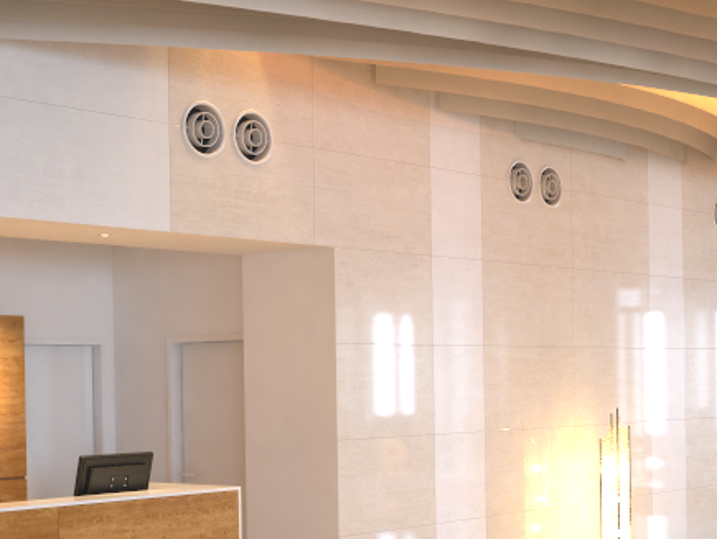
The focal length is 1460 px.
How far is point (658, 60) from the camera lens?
8.68 meters

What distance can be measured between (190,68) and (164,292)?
2.72 metres

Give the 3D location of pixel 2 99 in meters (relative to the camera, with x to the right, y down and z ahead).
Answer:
(-1.88, -0.89, 8.13)

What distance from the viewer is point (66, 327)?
11.5m

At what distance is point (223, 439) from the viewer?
36.2 ft

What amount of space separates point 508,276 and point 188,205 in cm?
321

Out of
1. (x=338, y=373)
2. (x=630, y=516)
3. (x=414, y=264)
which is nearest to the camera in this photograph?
(x=338, y=373)

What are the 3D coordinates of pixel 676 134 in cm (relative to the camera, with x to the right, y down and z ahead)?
(276, -118, 1263)

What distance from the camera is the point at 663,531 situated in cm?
1284

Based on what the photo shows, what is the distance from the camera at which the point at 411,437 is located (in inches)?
409

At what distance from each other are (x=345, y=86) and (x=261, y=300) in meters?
1.60

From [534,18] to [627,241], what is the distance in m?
4.99

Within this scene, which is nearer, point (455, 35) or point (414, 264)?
point (455, 35)

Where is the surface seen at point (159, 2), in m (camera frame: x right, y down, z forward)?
(-1.03, -1.39, 7.96)

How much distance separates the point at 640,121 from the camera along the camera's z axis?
39.5 ft

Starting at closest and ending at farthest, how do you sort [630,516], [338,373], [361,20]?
1. [361,20]
2. [338,373]
3. [630,516]

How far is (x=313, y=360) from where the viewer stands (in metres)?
10.0

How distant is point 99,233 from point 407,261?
2423mm

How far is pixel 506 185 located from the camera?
11.4 m

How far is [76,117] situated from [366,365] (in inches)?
108

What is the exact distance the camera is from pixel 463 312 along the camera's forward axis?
10.9 m

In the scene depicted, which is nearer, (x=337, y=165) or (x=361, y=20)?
(x=361, y=20)
